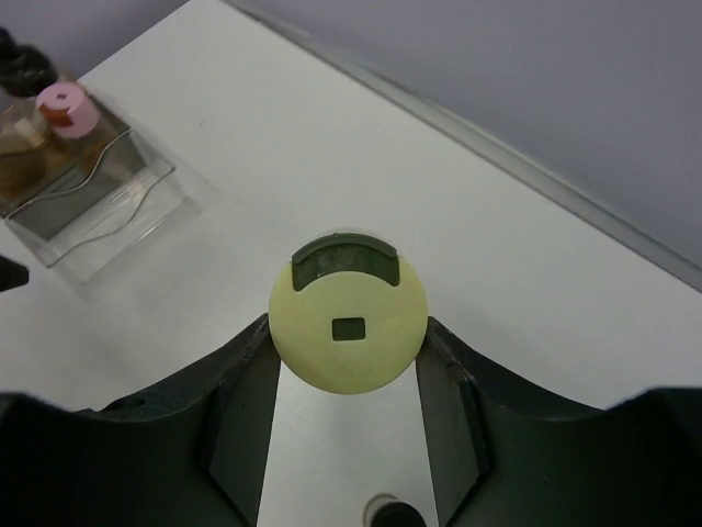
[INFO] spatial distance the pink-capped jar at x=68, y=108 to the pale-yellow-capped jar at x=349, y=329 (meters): 0.446
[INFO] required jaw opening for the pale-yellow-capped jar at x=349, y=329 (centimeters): 4.8
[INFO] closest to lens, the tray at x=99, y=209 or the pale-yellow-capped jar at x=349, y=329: pale-yellow-capped jar
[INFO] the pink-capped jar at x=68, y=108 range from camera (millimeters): 429
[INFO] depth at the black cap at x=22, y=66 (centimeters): 44.4
